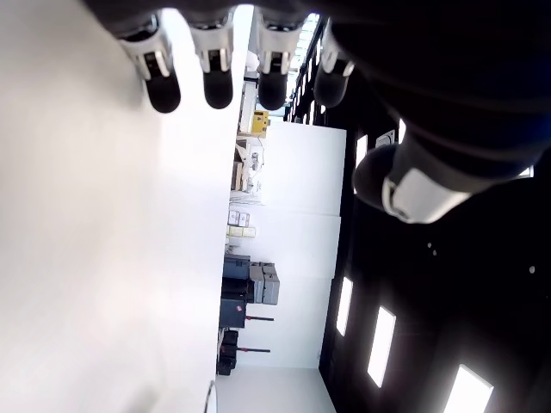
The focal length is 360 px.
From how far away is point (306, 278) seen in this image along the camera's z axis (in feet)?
11.70

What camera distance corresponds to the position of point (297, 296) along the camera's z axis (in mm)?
3582

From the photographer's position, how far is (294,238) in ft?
11.67

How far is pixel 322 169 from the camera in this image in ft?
11.41

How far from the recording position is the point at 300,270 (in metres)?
3.57

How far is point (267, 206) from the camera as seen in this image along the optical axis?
3.56 m

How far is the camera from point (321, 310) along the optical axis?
3580 mm

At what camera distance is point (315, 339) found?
361.2 centimetres

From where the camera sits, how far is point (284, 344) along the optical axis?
3650 mm
